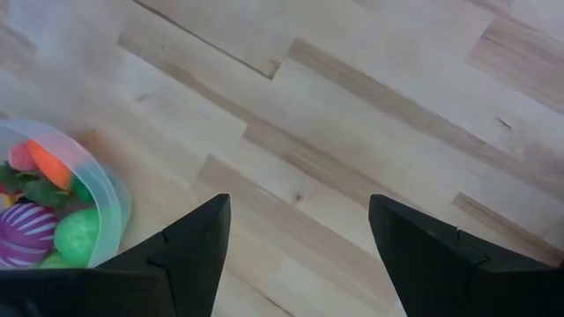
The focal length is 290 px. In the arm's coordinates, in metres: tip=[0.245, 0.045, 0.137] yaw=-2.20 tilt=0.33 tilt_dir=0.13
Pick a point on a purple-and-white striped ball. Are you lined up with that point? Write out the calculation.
Purple-and-white striped ball: at (28, 220)
Where the gripper would land: (332, 158)
Offset right in the image ≈ -0.268 m
Offset up in the image ≈ -0.057 m
Image right, in the arm's axes = (cos(yaw), sin(yaw)) = (cos(-2.20), sin(-2.20)) = (-0.589, -0.808)
Image up, in the arm's axes = (-sin(yaw), cos(yaw)) = (0.808, -0.589)
Move = offset right * image right + offset up * image up = -0.268 * (-0.589, -0.808) + (-0.057) * (0.808, -0.589) = (0.112, 0.250) m
Goal = tip + move = (0.245, 0.045) + (0.112, 0.250) = (0.357, 0.295) m
Distance to move = sqrt(0.112^2 + 0.250^2) = 0.274 m
Lined up (within 0.02 m)? 0.274 >= 0.02, so no
